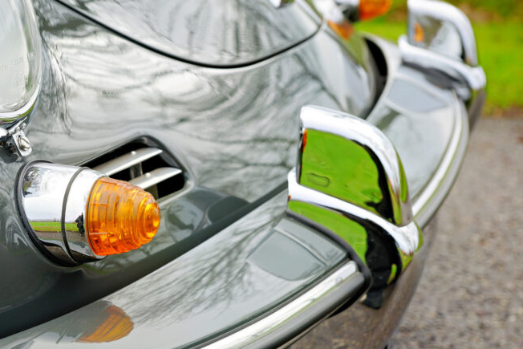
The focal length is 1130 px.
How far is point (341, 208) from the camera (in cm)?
93.9
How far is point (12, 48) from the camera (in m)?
0.871
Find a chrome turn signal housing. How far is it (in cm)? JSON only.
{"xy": [84, 213], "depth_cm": 84.6}
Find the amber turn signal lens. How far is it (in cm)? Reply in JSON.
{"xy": [119, 217], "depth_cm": 84.8}
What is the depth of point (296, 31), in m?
1.166
